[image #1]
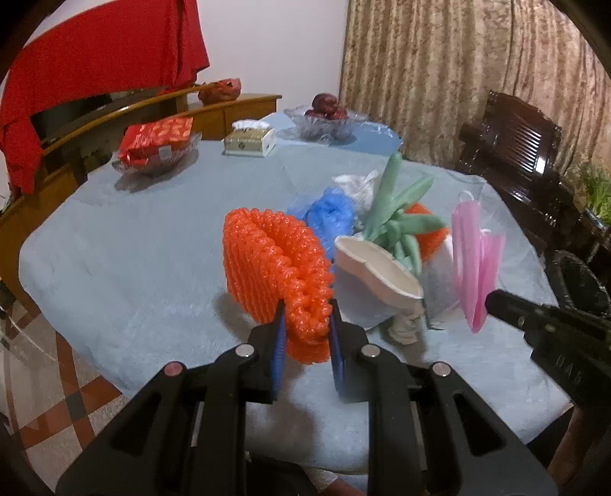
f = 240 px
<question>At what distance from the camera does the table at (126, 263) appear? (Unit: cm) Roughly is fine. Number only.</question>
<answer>27</answer>
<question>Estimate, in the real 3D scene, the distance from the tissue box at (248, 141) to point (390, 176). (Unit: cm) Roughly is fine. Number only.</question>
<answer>40</answer>
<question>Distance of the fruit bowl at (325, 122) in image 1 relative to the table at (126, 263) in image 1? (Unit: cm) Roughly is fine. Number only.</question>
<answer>59</answer>
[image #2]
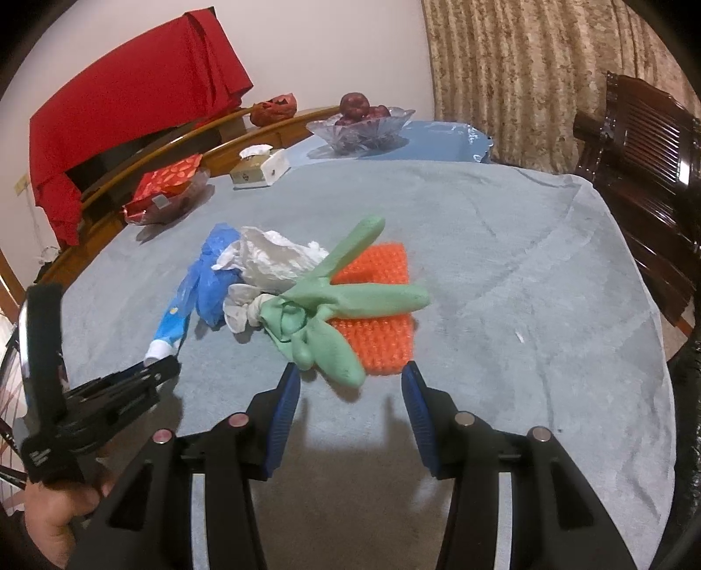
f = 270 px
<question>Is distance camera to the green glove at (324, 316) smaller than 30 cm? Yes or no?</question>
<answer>yes</answer>
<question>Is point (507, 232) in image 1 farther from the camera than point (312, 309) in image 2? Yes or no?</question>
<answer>yes</answer>
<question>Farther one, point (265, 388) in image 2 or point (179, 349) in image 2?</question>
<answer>point (179, 349) in image 2</answer>
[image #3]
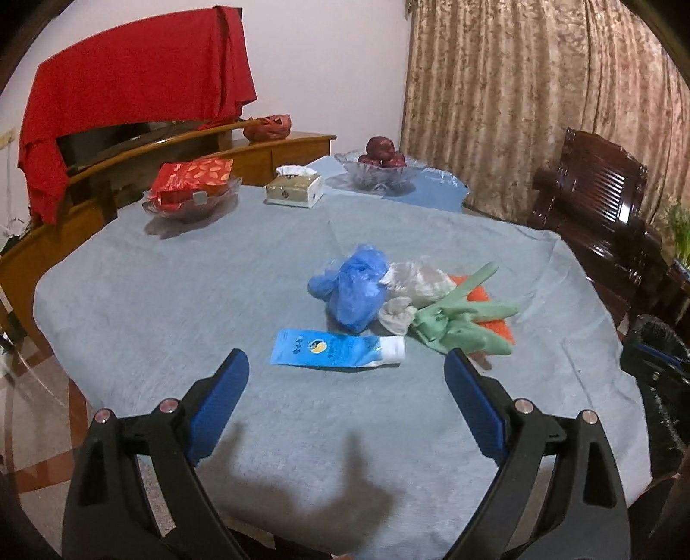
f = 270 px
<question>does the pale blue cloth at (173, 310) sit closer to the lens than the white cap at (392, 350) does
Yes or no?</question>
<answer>no</answer>
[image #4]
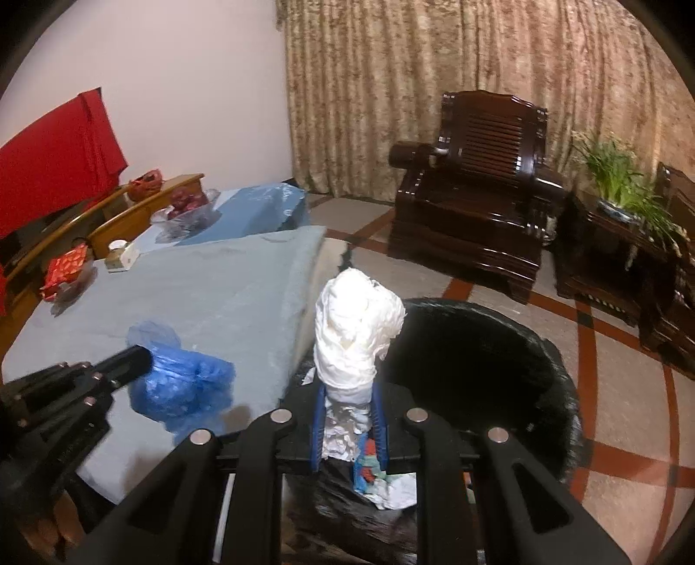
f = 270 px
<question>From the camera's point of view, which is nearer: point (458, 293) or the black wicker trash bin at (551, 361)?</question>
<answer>black wicker trash bin at (551, 361)</answer>
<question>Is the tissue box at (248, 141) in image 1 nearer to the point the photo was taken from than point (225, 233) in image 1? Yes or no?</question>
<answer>no</answer>
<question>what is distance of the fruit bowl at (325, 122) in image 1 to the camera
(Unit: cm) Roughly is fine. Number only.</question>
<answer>59</answer>
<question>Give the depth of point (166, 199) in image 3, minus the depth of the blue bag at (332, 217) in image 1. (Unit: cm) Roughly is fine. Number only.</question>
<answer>14</answer>
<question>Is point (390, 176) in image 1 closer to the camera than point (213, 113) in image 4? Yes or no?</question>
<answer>yes</answer>
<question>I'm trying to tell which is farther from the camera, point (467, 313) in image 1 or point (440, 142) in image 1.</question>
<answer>point (440, 142) in image 1</answer>
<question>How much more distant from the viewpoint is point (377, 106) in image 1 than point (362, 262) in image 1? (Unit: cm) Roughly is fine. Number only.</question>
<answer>182</answer>
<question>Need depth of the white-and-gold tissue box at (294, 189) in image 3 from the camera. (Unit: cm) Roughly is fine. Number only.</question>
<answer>56</answer>
